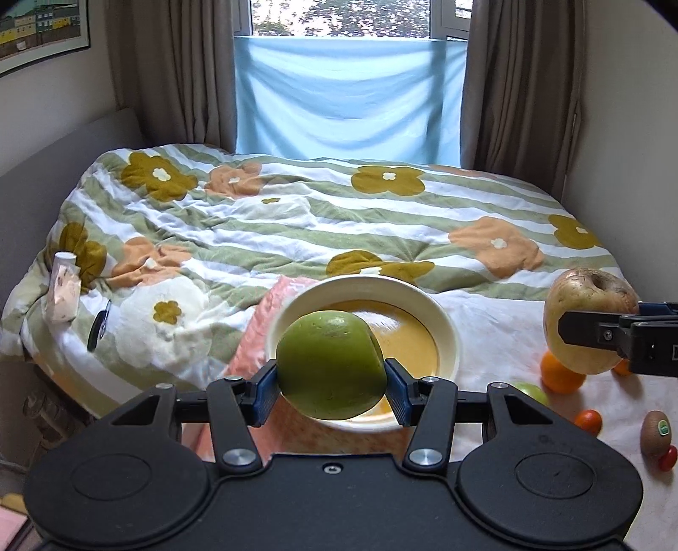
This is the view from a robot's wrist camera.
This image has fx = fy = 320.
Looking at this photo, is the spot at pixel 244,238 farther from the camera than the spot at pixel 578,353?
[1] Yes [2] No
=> 1
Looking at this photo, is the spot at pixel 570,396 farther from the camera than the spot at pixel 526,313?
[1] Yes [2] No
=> 2
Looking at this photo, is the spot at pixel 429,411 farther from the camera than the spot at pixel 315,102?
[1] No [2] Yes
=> 1
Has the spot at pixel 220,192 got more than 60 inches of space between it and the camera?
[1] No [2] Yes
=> 1
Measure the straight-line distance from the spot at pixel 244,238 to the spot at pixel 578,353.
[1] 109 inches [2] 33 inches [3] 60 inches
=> 2
